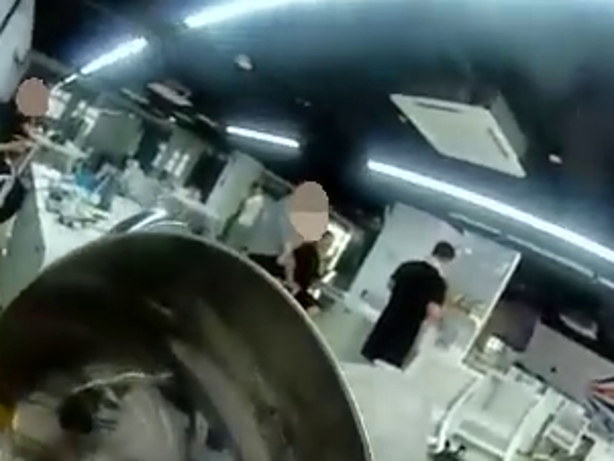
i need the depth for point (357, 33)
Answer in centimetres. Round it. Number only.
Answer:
310
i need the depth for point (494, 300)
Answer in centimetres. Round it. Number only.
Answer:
395
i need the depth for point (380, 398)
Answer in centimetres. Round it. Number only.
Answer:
111
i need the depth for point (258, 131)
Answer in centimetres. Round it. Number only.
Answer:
603
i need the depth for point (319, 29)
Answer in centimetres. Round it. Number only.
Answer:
329
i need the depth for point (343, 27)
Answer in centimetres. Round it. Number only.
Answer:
311
